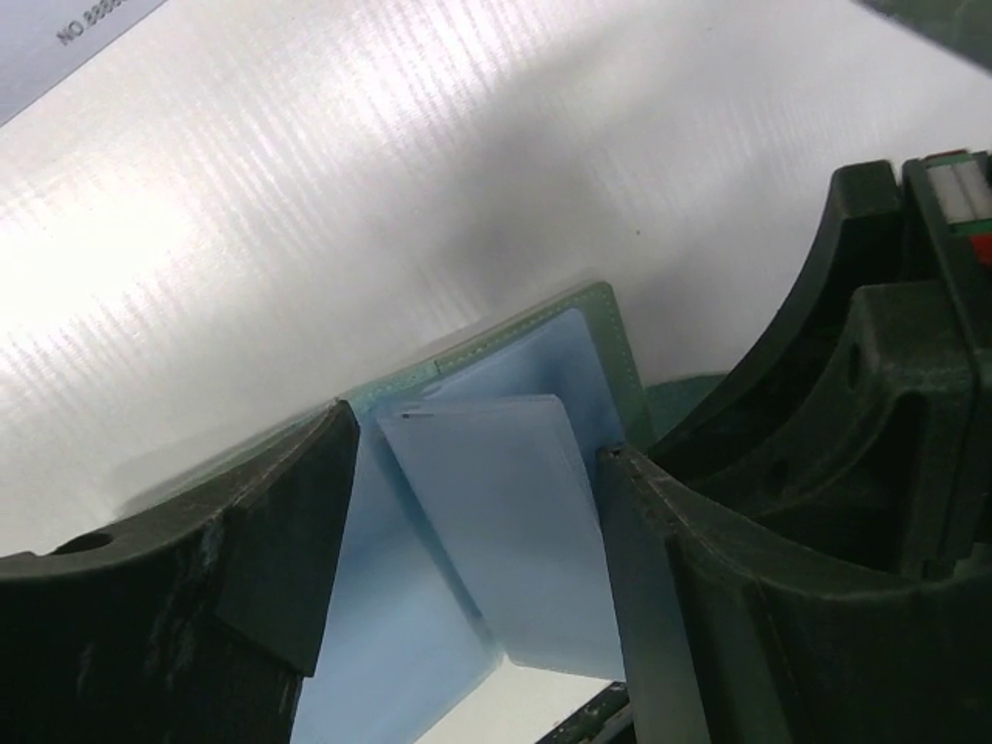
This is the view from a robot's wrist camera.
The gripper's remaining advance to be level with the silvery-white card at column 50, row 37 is 6.1 cm.
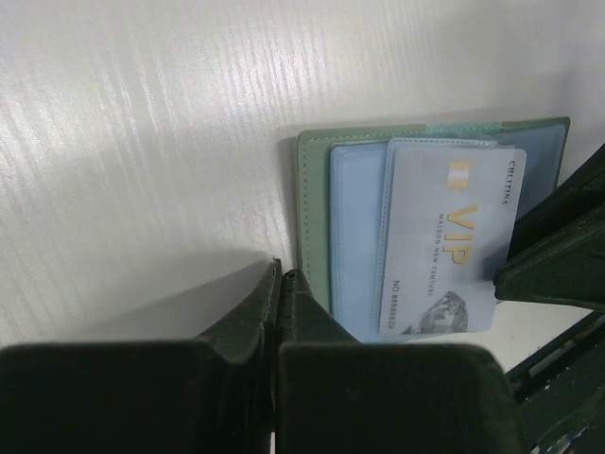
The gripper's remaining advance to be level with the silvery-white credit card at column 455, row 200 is 2.5 cm.
